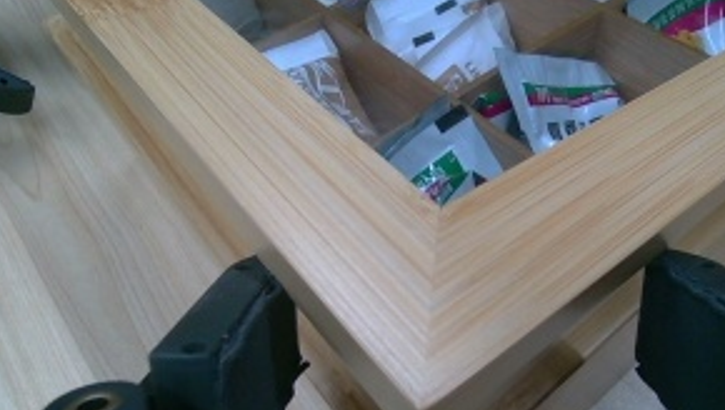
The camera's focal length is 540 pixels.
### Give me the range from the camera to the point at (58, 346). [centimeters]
22.0 cm

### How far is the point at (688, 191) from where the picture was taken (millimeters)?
84 mm

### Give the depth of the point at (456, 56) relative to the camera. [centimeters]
20.3 cm

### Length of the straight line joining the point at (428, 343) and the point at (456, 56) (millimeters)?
157 mm

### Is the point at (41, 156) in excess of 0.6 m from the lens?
nope

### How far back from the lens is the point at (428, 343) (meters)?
0.066 m

